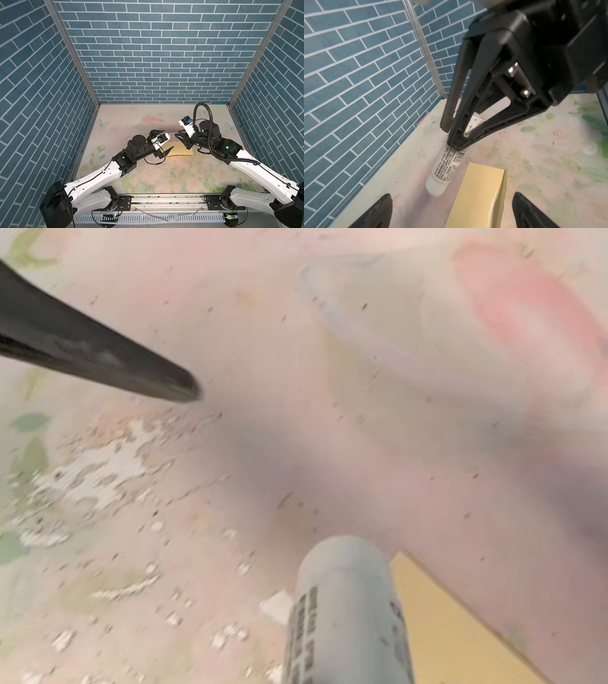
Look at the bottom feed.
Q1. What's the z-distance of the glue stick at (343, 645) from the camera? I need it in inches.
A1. 4.7 inches

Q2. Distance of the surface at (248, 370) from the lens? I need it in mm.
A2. 472 millimetres

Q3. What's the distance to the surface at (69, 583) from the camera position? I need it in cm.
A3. 41.5 centimetres

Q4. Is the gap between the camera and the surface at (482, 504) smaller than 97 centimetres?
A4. yes

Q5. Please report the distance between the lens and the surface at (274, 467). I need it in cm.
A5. 43.3 centimetres

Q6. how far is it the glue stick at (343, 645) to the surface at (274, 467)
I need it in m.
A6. 0.315 metres

